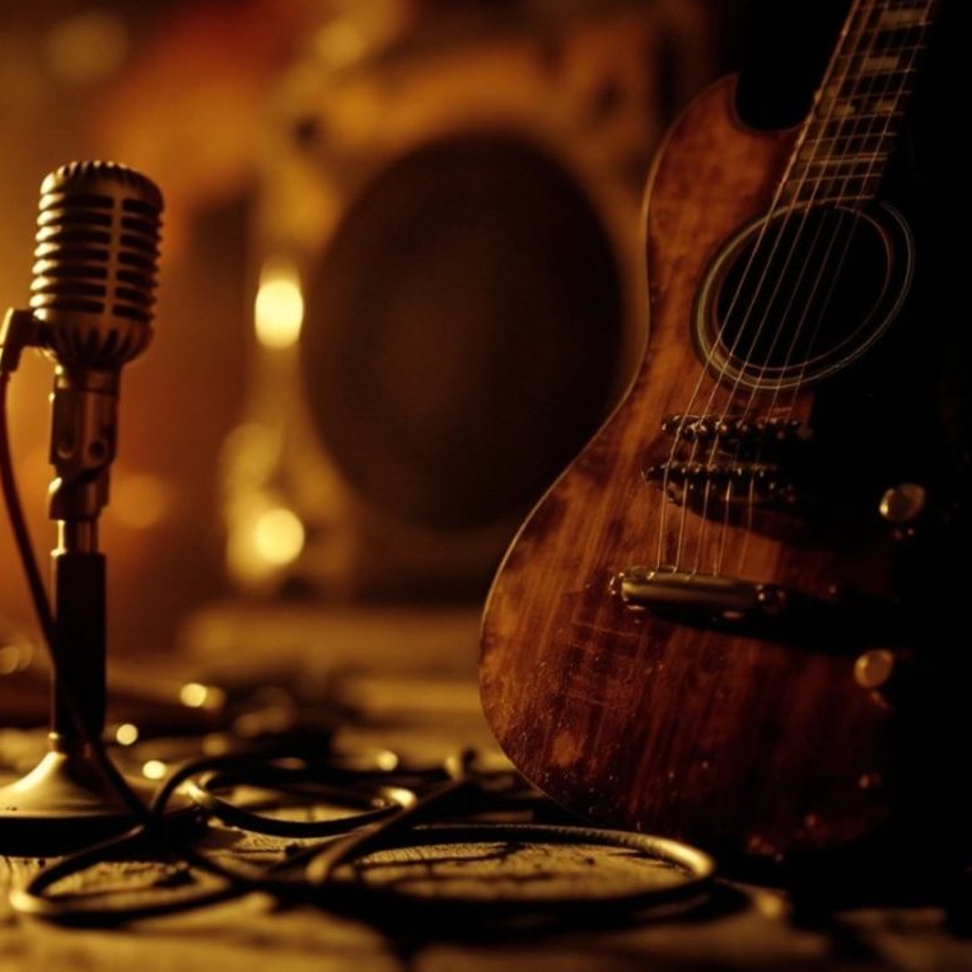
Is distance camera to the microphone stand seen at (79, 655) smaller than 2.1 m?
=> Yes
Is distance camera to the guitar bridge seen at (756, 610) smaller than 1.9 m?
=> Yes
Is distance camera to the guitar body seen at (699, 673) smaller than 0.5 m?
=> No
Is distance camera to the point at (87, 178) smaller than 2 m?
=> Yes
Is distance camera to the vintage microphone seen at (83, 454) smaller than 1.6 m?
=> Yes
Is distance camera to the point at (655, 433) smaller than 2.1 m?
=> Yes
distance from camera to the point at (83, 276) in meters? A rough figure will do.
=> 1.00 m
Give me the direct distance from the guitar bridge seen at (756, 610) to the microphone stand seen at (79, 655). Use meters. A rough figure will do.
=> 0.38 m
